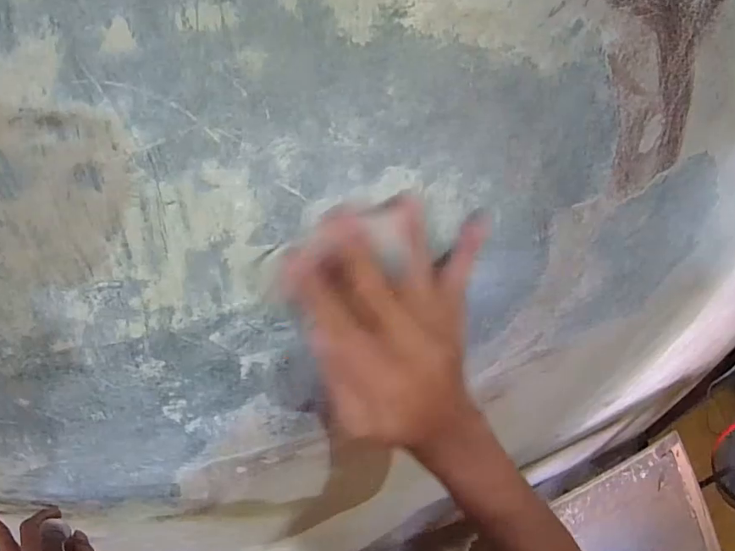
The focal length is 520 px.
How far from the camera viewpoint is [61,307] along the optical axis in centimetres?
20.6

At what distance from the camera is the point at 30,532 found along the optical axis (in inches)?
13.09

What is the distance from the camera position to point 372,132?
208mm

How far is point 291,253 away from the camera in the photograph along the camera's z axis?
0.239m

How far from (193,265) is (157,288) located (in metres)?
0.021

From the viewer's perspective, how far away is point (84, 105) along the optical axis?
14.3cm

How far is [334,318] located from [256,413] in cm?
14.7

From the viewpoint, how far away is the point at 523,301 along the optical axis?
0.391 meters

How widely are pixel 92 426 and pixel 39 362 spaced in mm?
89

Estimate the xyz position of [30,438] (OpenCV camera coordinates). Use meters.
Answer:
(-0.219, 0.109, 0.280)

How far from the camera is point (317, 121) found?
19.2 cm

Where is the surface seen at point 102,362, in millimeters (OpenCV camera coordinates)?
(-140, 46, 248)

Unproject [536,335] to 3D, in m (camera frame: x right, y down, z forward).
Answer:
(0.158, 0.050, 0.460)

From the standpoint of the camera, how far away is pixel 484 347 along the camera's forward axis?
0.429 meters

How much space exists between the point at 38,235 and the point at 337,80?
0.129 m

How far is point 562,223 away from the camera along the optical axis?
12.73 inches
